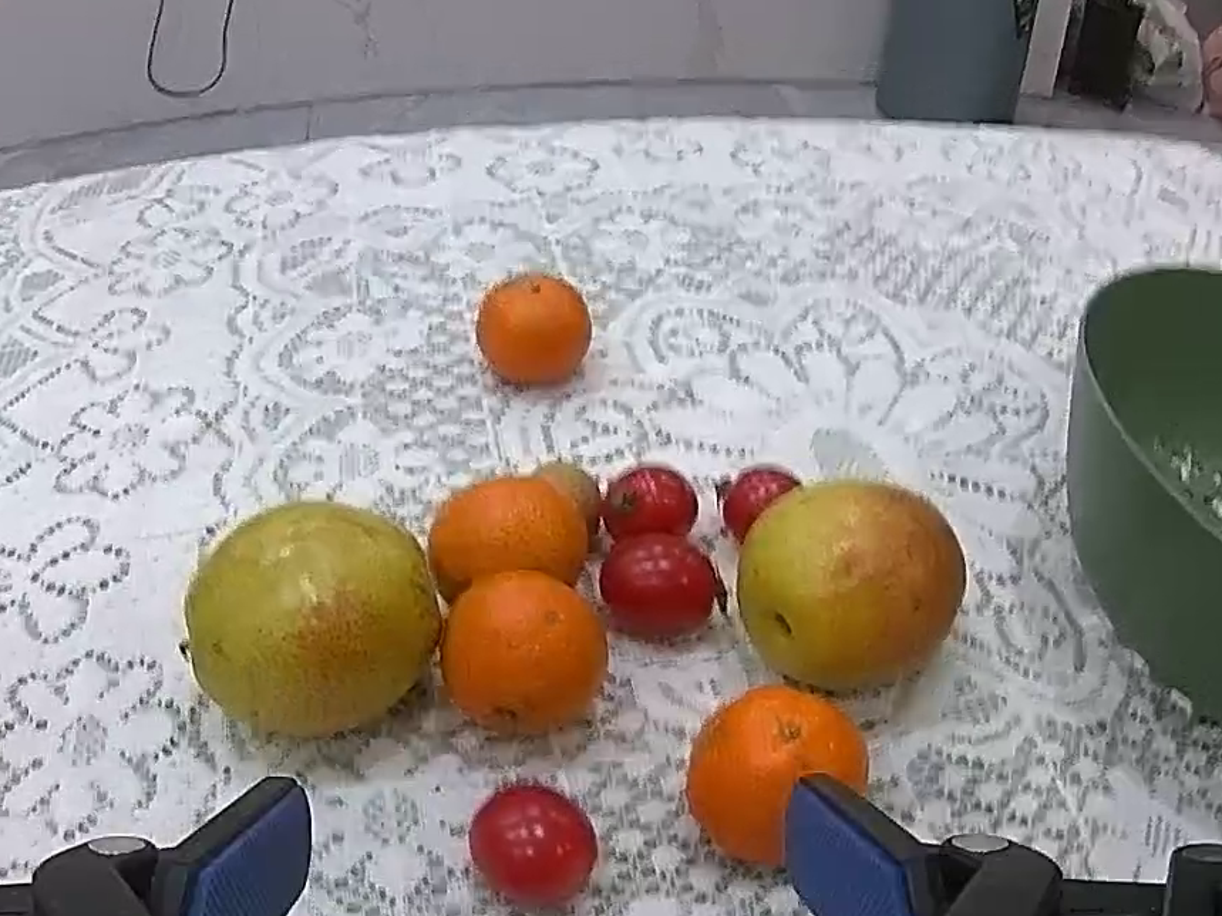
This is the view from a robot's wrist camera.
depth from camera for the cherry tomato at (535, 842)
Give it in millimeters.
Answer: Approximately 248 millimeters.
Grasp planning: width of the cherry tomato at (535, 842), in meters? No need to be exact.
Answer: Looks like 0.03 meters.
